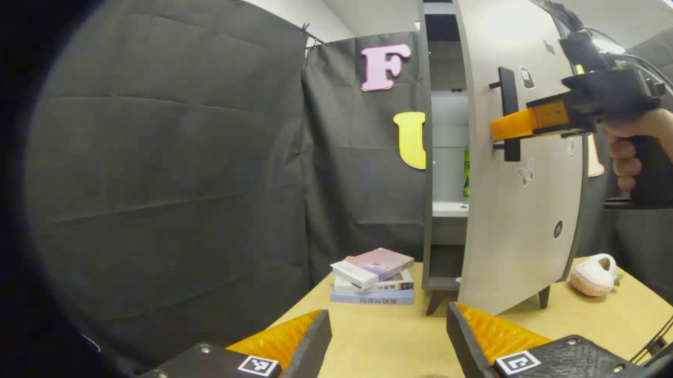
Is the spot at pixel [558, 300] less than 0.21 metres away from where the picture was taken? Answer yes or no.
no

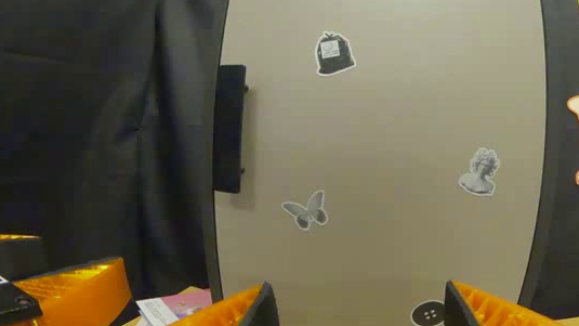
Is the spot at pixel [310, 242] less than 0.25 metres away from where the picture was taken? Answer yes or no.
no

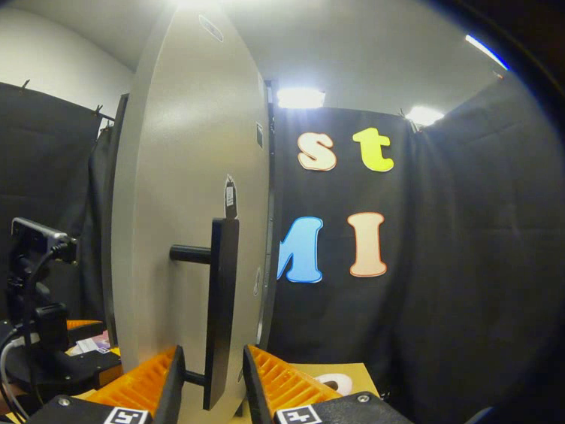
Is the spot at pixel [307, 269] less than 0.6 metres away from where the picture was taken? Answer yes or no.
no

